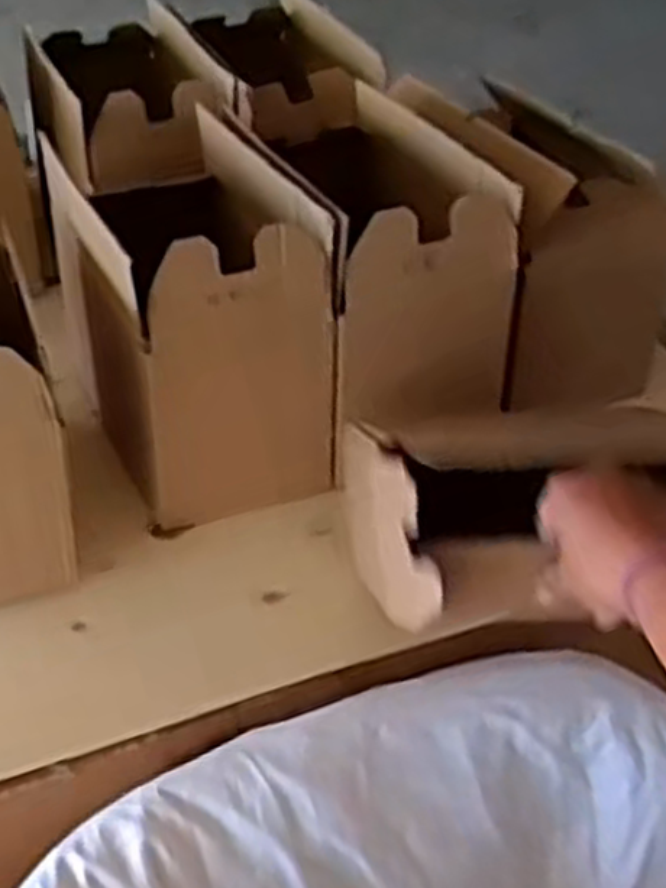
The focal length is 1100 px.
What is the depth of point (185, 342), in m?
0.74
